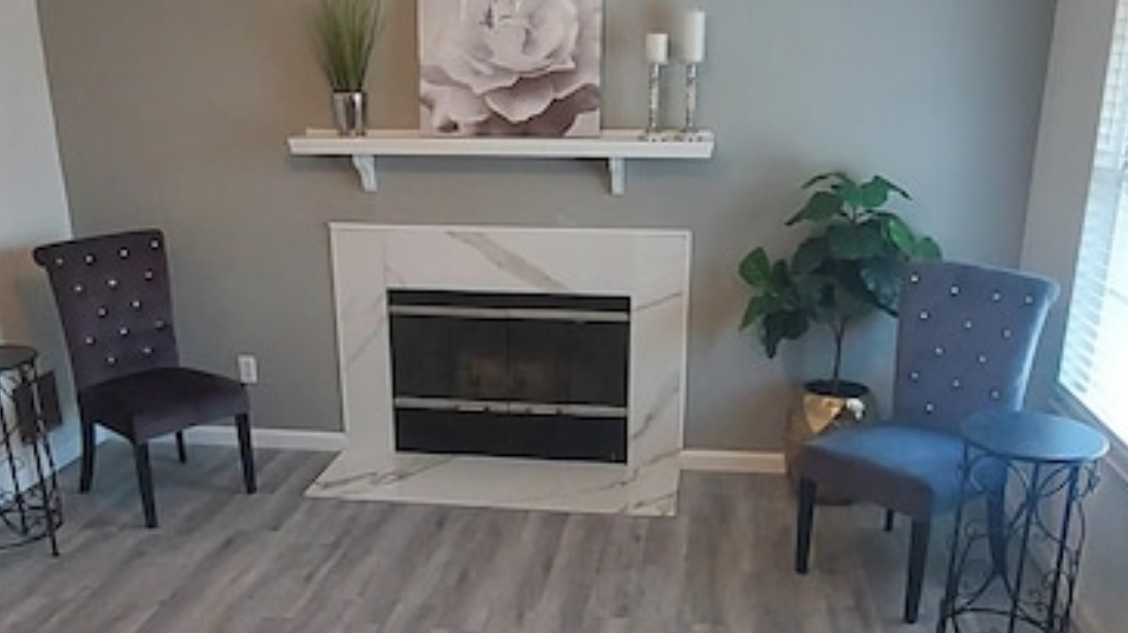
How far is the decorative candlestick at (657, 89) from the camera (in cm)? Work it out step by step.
Endpoints: (657, 31), (657, 135)
Physical size ≈ 38.3 cm
Apparent size = 135 - 31 = 104 px
Focal length ≈ 1080 px
Depth = focal length · physical size / apparent size = 1080 · 38.3 / 104 = 397.7 cm
